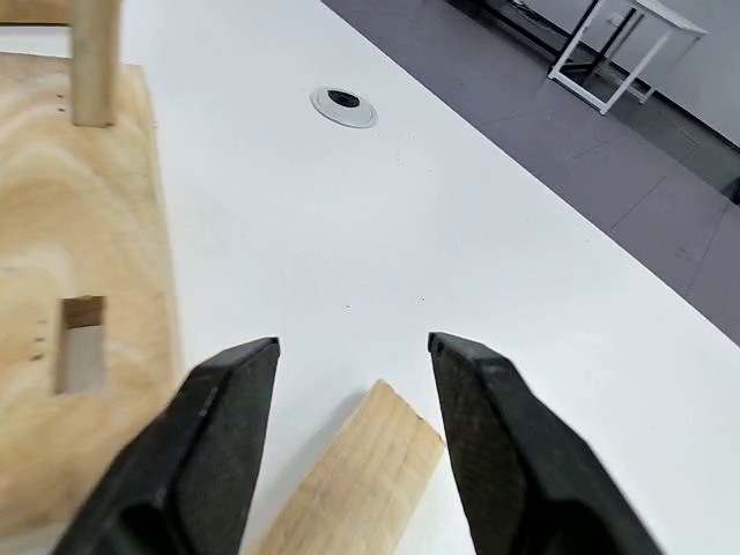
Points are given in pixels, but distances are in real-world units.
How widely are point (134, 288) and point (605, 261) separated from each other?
33.4 centimetres

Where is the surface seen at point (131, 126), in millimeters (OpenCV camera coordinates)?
(-112, -85, 167)

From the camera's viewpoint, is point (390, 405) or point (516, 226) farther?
point (516, 226)

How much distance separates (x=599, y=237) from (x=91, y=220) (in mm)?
368

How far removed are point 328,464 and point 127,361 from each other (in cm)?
7.4

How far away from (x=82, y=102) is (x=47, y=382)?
4.95 inches

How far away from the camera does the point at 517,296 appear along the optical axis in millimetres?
245

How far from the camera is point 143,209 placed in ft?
0.47

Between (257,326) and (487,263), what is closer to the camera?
(257,326)

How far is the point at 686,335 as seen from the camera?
0.27m

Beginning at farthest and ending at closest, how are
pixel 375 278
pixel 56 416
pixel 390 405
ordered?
pixel 375 278 > pixel 390 405 > pixel 56 416

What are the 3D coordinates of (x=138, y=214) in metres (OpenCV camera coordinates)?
(-0.092, -0.036, 0.141)

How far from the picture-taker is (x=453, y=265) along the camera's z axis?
24.3 centimetres

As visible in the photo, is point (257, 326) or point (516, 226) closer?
point (257, 326)

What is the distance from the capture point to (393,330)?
0.20 metres

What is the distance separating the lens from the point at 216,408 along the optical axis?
0.06 meters

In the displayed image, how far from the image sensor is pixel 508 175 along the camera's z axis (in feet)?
1.09

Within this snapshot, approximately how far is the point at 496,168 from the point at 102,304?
0.33 meters

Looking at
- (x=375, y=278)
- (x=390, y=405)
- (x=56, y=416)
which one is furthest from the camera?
(x=375, y=278)

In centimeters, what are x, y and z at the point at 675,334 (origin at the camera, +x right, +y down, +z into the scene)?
(24.1, 2.4, 27.2)

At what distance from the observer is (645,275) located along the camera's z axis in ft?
1.01

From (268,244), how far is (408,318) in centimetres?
9.4

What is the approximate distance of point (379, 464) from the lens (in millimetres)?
129
